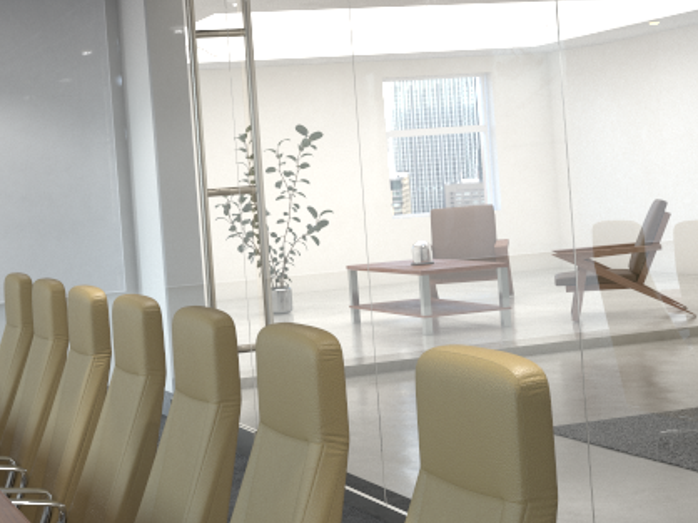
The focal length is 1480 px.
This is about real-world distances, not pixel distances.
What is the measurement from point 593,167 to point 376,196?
6.60ft

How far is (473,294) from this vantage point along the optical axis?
6551 mm

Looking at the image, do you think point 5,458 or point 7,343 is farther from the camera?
point 7,343

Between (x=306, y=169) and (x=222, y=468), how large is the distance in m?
4.29

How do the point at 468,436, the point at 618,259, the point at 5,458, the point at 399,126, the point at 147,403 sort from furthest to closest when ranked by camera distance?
the point at 399,126 → the point at 5,458 → the point at 618,259 → the point at 147,403 → the point at 468,436

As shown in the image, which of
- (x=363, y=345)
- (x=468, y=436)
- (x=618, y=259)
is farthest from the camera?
(x=363, y=345)

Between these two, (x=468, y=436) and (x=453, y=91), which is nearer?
(x=468, y=436)

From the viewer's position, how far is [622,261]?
545cm

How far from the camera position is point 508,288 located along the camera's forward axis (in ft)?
20.5

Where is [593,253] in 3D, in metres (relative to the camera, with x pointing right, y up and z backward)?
(0.90, 0.03, -5.62)

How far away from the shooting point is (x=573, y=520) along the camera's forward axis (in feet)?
19.5

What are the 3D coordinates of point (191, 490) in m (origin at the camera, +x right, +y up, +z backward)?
(-0.44, -0.64, -4.15)

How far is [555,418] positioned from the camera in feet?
19.7

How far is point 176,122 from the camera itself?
10.6 metres

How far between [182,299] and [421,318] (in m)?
4.11

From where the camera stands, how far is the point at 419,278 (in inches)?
277

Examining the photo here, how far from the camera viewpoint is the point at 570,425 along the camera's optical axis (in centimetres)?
590

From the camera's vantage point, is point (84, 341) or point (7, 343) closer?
point (84, 341)

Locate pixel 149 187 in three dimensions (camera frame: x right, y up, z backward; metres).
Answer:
(-1.58, 0.58, -11.61)

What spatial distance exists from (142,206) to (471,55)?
593 cm

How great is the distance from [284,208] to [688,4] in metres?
4.05

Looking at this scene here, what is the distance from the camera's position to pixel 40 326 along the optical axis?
653 cm

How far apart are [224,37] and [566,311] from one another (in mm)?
4272
